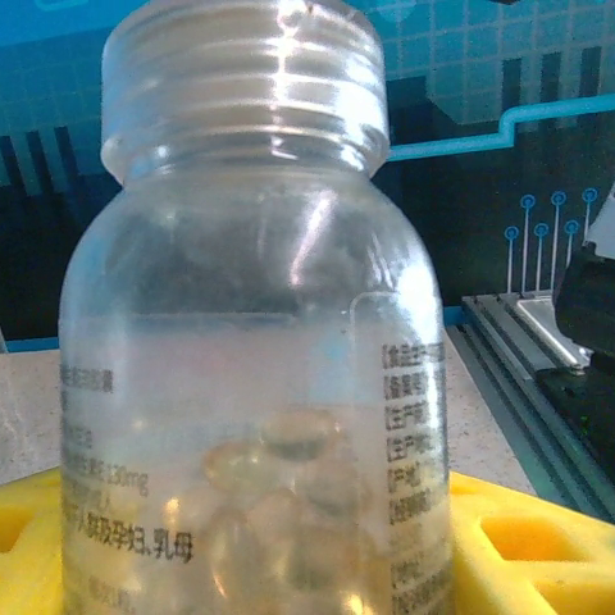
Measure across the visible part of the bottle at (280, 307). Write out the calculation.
Actual size ≈ 4.4 cm
Endpoints: (60, 312), (440, 304)
Apparent size = √((440 - 60)² + (312 - 304)²) = 380 px
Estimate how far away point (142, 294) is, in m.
0.050
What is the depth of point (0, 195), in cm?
71.3
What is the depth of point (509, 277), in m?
0.662
